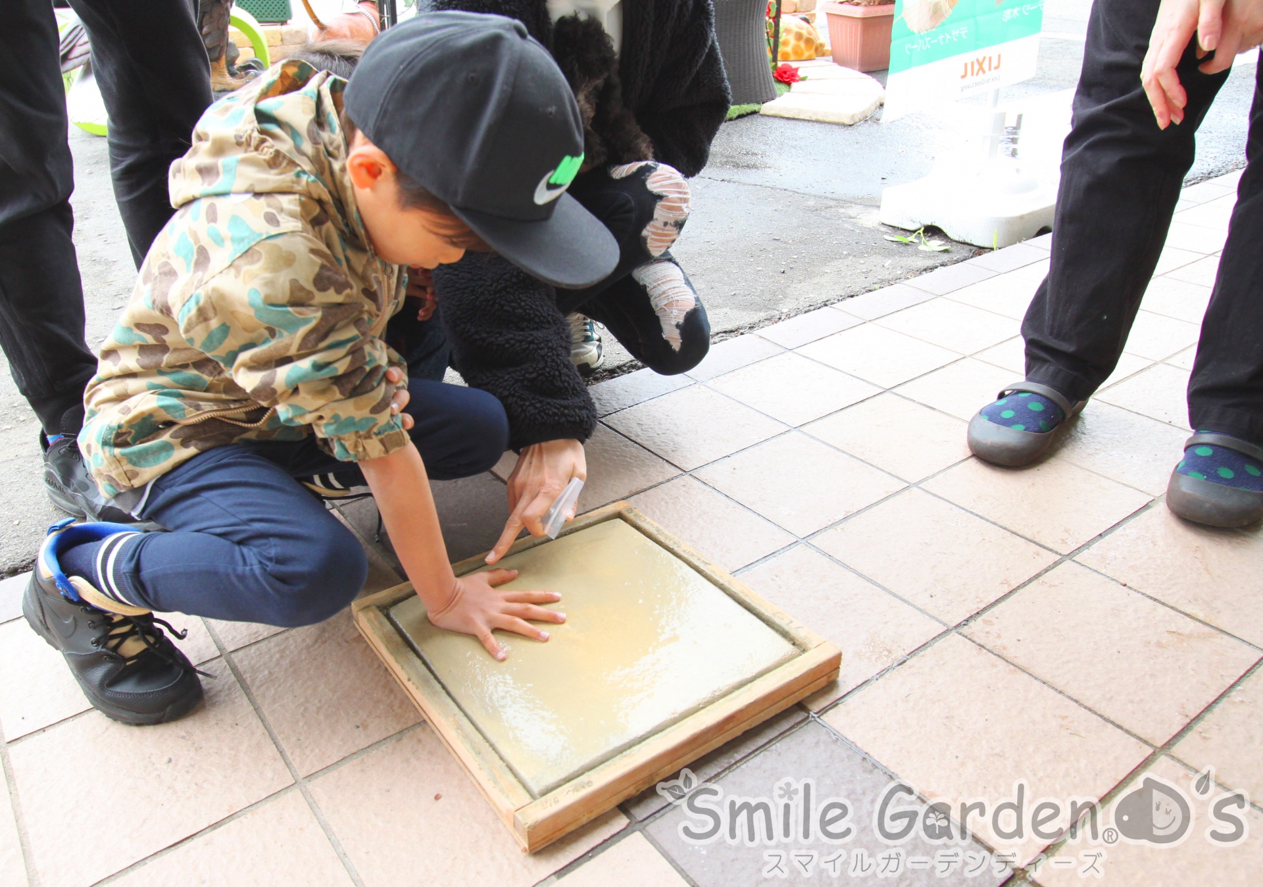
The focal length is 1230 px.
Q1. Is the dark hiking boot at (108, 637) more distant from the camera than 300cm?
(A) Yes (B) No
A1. B

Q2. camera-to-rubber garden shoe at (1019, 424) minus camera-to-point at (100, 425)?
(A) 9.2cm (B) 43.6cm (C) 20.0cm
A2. B

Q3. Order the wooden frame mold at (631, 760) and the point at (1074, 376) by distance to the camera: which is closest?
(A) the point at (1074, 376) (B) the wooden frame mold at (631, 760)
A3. B

